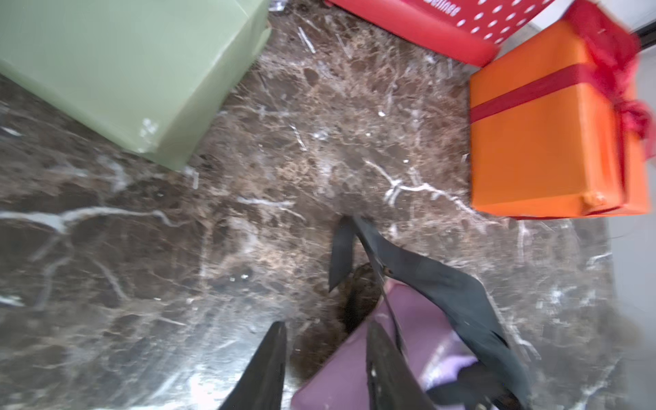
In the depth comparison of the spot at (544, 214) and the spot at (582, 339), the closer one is the spot at (544, 214).
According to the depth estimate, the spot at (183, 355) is 0.16 metres from the camera.
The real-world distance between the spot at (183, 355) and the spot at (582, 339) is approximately 0.57 metres.
